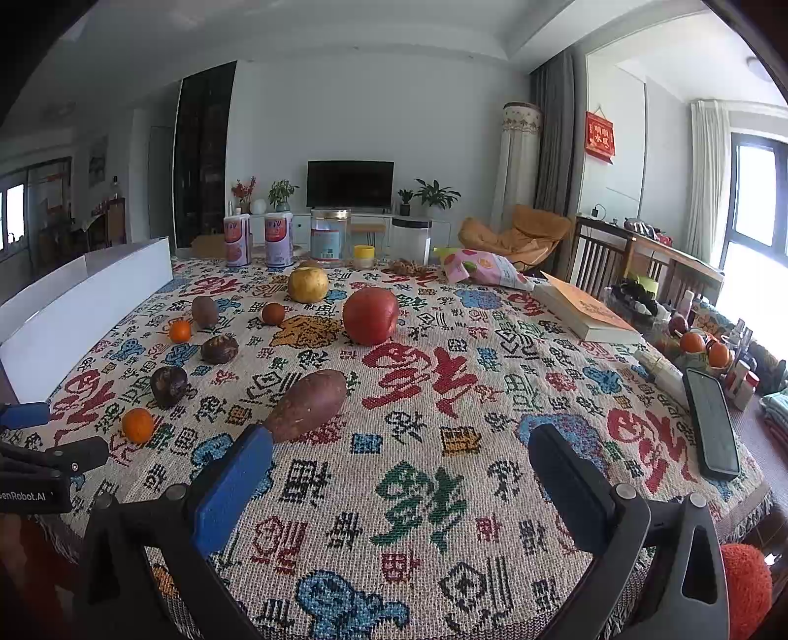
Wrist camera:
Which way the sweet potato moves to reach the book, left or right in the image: right.
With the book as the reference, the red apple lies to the left in the picture.
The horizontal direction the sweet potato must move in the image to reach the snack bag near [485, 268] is right.
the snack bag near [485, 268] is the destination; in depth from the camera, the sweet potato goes farther
